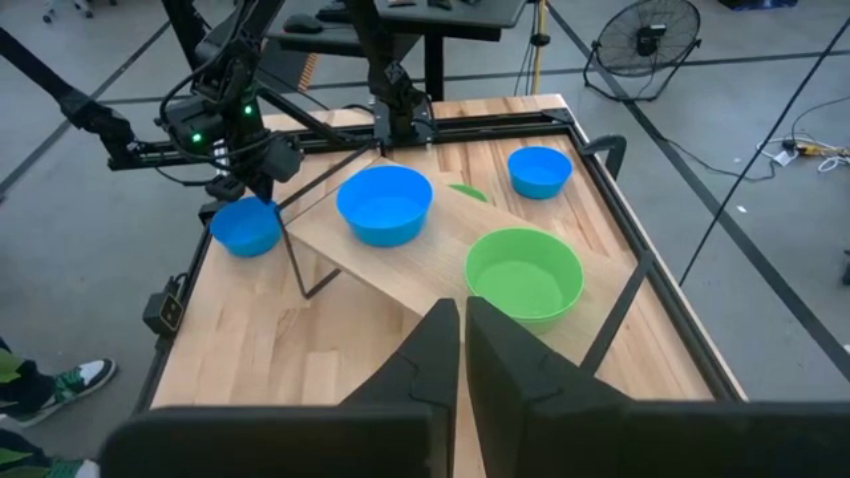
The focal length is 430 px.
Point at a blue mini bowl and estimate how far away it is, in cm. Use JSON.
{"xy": [243, 227], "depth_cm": 75.9}
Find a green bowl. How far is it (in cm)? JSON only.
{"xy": [523, 272], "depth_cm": 47.5}
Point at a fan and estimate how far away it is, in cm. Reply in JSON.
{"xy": [647, 41], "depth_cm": 255.6}
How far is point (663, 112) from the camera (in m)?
2.628
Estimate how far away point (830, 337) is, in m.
1.508
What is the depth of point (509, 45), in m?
3.415
